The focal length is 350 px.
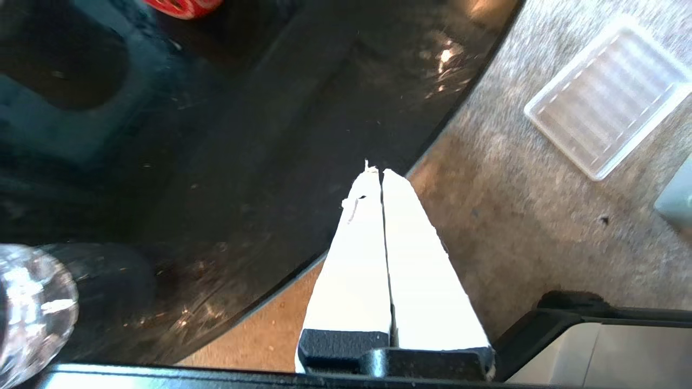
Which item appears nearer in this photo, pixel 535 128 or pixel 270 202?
pixel 270 202

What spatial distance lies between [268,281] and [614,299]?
2.220 feet

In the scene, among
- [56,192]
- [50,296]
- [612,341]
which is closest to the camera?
[50,296]

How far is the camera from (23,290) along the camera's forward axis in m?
0.148

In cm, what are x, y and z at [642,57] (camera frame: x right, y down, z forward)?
(55.5, -27.0, 64.5)

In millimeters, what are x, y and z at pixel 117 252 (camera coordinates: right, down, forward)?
(-123, 27, 187)

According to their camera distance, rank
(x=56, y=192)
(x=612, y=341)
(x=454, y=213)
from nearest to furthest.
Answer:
1. (x=56, y=192)
2. (x=612, y=341)
3. (x=454, y=213)

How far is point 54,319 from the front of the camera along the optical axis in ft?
0.517

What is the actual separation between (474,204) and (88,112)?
1.881 ft

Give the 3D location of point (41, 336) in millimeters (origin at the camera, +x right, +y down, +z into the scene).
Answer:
(-129, 58, 148)

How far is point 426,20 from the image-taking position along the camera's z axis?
0.598 feet

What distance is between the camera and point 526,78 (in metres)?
0.648

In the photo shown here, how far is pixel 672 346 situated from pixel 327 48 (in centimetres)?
44.0

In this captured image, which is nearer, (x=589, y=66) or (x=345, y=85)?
(x=345, y=85)

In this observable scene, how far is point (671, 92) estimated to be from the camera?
0.637 meters

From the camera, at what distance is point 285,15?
0.197m

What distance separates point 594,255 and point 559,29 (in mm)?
427

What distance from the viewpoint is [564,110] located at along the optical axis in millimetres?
637

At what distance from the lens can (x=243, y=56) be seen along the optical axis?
0.647 feet

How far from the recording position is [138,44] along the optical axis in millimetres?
199

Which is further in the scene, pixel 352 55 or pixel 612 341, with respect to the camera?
pixel 612 341

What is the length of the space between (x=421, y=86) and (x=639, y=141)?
674mm

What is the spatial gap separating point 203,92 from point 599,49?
75.2cm
